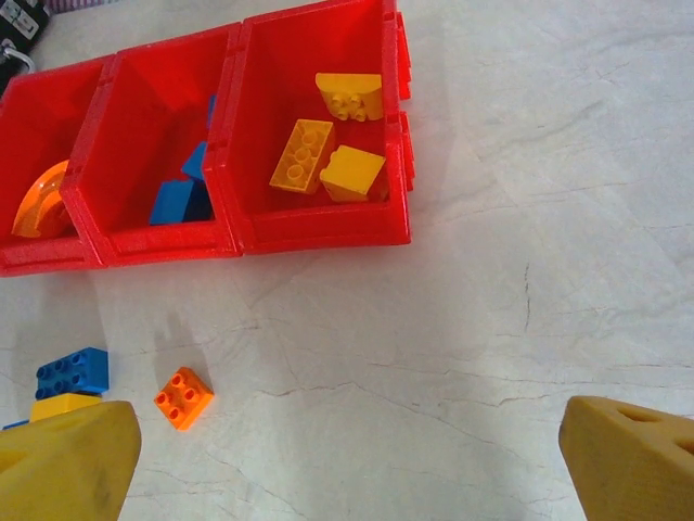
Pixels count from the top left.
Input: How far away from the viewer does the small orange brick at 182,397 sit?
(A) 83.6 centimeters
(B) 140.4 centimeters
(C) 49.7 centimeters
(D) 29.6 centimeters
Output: D
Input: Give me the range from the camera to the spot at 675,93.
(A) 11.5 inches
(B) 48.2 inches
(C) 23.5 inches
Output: A
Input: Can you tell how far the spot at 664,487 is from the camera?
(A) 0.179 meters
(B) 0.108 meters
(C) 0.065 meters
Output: C
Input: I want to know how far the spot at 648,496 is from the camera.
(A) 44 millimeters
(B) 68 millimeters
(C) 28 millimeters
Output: B
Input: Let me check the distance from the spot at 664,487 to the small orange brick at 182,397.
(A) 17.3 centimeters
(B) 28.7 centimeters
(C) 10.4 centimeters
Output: B
